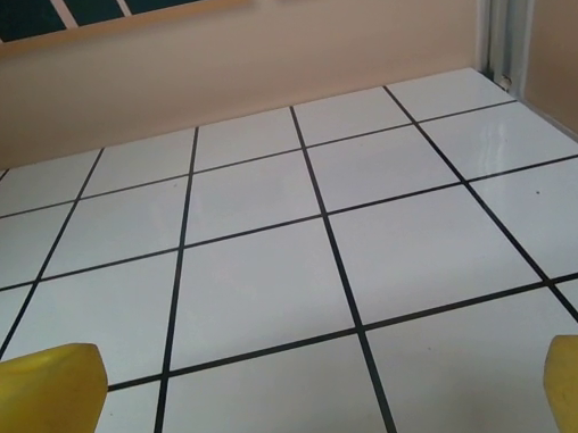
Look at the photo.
- Let me know the depth of the spot at pixel <372, 144>. I need it in centimetres. Return JSON.
- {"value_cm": 37.0}
- Guess how far the spot at pixel <406, 376> is from the lens. I need it in centimetres. Return JSON.
- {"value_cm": 20.0}
- For the spot at pixel <252, 66> and the spot at pixel <204, 305>, which is farther from the camera? Return JSON.
- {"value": "spot at pixel <252, 66>"}
- How far back is the spot at pixel <151, 326> relative to the spot at pixel <269, 408>, as seen by the camera (centimetres)? Return JSON.
- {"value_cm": 5.4}
- How far from the camera would you say the spot at pixel <436, 269> is (centimetres)? Return JSON.
- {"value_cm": 24.6}
- Distance between the spot at pixel <204, 305> and the spot at pixel <151, 326> please
I need it in centimetres. Return JSON.
- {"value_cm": 3.0}
